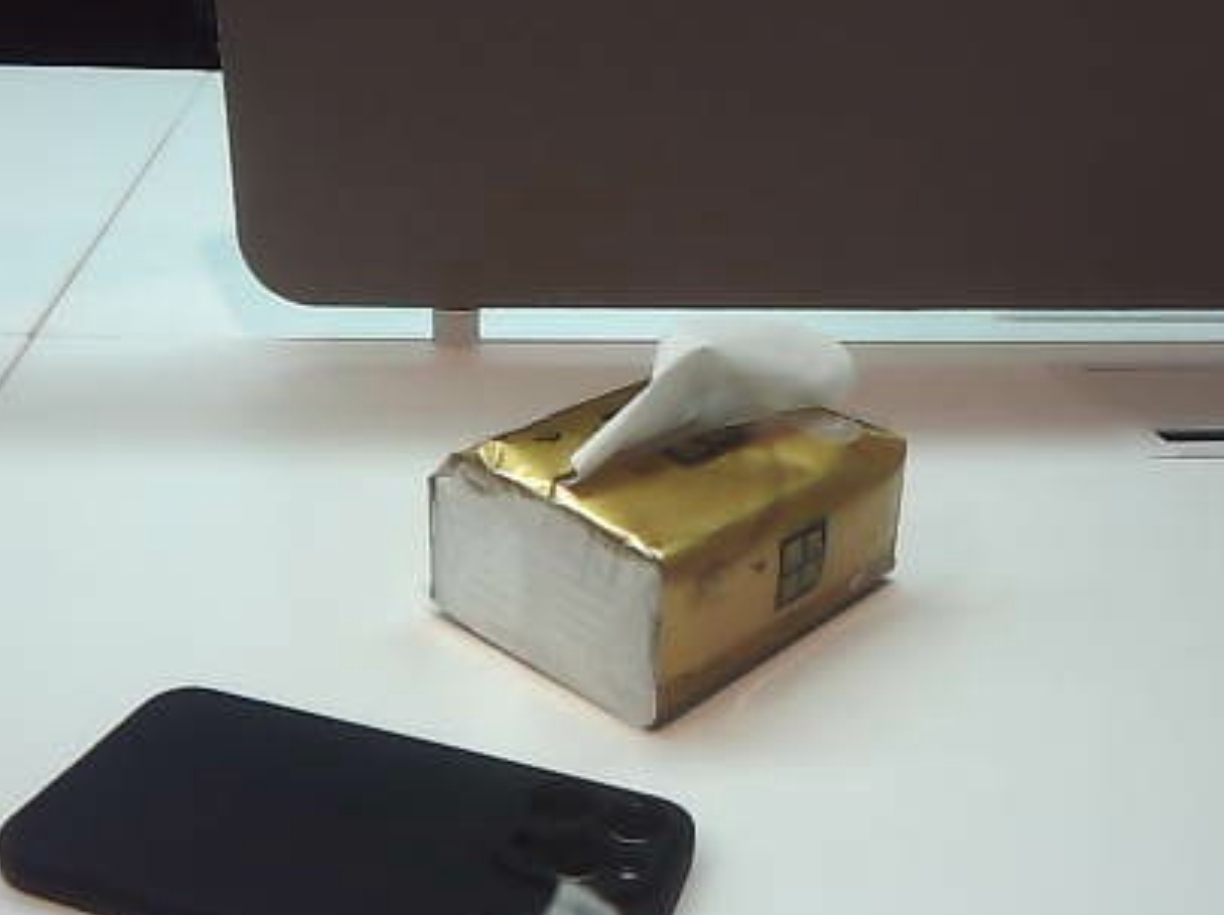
Let me know the length of the tissue pack. Answer in a sentence.
I'd guess 15.8 cm.
What's the length of the vector from the phone seen at (343, 841) to the tissue pack seen at (669, 548)? Tell me briefly.
Close to 11.8 cm.
I'd like to know the width of the tissue pack. Answer in a sentence.
It's about 9.3 cm across.
Estimate the distance from the camera to the phone. Answer in a sentence.
Its depth is about 34.2 cm.
How far back from the lens is the tissue pack? Answer in a sentence.
I'd say 38.9 cm.
